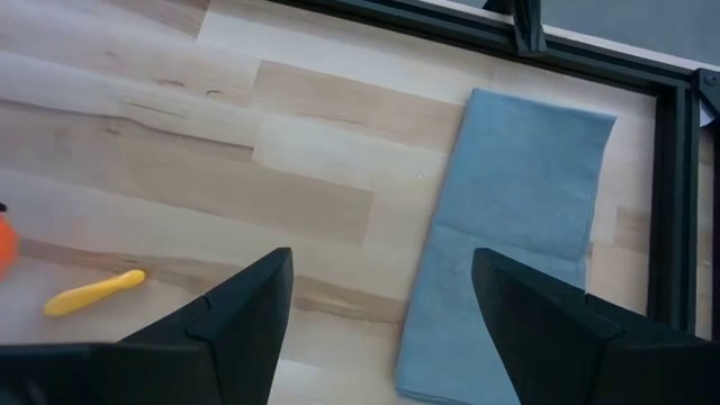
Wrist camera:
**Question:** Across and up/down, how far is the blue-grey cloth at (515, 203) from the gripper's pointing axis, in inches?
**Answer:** Right by 4 in, then down by 2 in

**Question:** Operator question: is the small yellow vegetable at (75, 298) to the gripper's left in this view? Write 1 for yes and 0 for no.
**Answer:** 1

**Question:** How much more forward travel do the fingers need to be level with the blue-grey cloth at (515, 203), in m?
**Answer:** 0.17 m

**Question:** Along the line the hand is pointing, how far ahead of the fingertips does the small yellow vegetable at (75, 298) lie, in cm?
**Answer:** 11 cm

